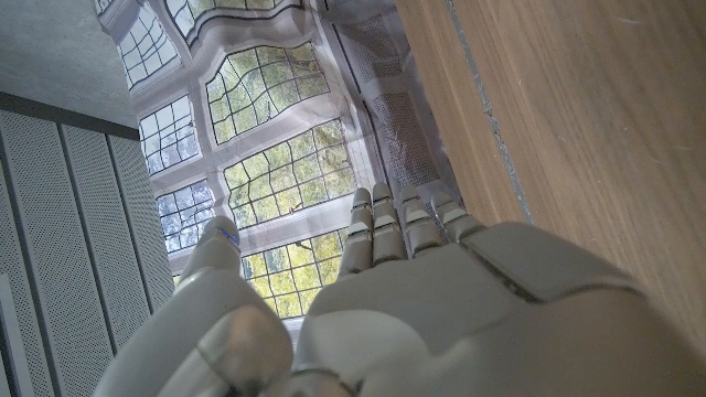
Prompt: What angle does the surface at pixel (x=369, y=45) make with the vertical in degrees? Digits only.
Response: 18

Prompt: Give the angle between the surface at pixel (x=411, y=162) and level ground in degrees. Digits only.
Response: 66

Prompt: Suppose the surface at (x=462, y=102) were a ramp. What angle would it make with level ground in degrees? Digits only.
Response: 0

